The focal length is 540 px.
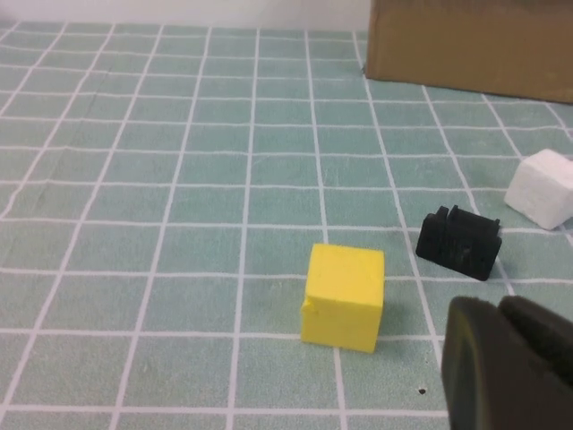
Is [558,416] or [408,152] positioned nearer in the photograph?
[558,416]

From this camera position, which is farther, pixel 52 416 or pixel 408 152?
pixel 408 152

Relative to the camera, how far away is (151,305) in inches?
10.96

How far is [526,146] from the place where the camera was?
40.2 cm

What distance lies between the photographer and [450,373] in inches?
4.37

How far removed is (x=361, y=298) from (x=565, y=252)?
0.15 meters

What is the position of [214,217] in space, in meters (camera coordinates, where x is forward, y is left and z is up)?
(0.333, 0.042, 0.006)

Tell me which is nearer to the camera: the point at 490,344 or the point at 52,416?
the point at 490,344

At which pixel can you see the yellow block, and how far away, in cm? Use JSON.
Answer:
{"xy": [345, 296], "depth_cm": 24.0}

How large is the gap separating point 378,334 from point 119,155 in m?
0.22

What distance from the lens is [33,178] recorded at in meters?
0.36

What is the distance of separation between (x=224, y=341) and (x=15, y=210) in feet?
0.55

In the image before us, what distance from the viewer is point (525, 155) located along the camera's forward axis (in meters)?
0.39

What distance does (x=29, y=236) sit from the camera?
316 millimetres

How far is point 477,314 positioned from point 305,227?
0.23m

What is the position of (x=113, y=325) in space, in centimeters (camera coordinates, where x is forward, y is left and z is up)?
(26.8, 8.4, -4.8)

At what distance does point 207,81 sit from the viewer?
47.2cm

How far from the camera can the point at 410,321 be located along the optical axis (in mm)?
275
